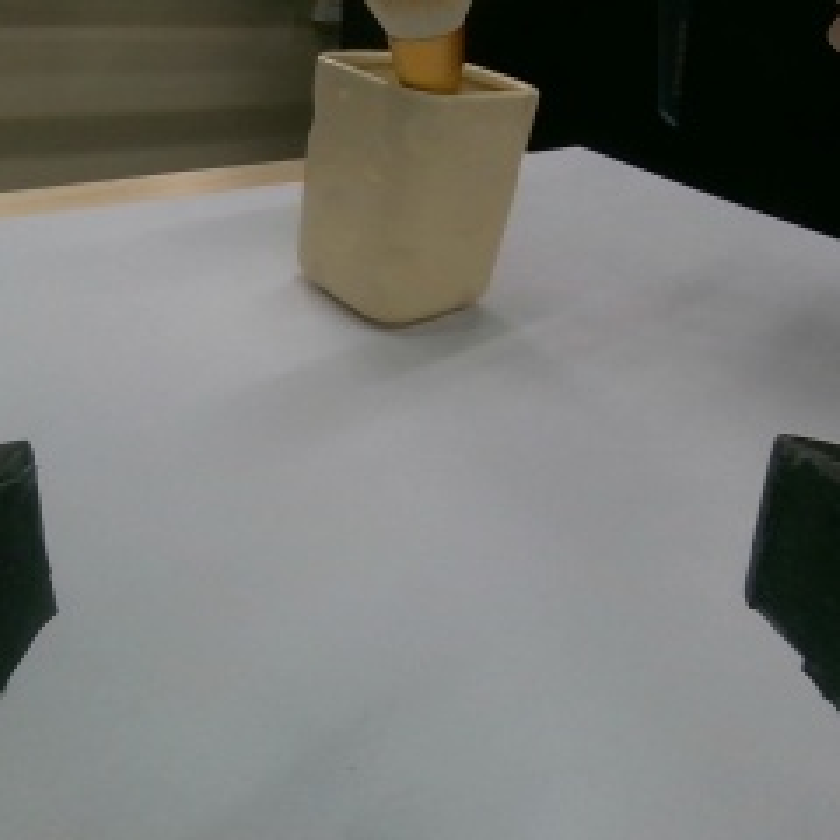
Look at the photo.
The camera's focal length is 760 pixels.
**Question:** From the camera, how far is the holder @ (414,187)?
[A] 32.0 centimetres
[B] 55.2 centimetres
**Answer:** A

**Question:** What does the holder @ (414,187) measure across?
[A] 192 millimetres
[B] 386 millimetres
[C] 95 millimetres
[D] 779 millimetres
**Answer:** C

